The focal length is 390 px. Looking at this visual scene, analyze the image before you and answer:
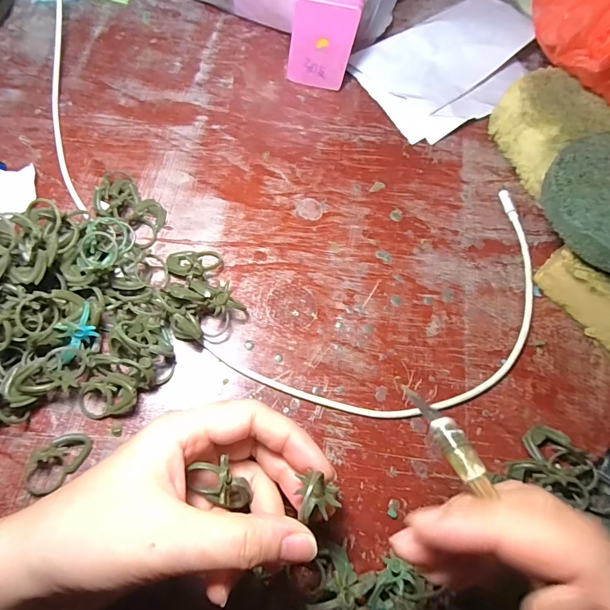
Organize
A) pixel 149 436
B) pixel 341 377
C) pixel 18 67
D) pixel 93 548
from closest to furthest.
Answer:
pixel 93 548
pixel 149 436
pixel 341 377
pixel 18 67

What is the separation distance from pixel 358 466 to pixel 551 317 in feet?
0.587

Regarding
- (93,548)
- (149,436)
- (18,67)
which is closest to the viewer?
(93,548)

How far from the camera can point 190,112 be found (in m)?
0.326

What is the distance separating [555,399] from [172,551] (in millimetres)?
259

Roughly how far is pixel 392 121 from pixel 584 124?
136mm

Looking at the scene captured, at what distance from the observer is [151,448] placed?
6.57 inches

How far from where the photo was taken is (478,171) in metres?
0.356

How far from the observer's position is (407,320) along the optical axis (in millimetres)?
288

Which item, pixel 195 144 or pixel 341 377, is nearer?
pixel 341 377

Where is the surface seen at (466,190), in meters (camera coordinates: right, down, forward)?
(0.124, -0.091, 0.342)

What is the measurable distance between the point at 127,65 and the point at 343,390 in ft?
1.080

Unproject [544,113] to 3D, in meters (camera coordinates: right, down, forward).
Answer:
(0.175, -0.143, 0.333)

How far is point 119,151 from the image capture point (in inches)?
11.74

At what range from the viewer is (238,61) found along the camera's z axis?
0.357m

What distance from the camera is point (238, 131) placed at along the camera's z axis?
12.86 inches

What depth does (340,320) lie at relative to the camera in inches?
10.99

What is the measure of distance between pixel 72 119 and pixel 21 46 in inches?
4.11

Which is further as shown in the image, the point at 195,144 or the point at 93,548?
the point at 195,144

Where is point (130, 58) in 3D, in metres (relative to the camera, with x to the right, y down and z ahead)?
(-0.158, -0.220, 0.336)

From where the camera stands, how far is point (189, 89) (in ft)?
1.101

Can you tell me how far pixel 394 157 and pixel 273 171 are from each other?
103 millimetres
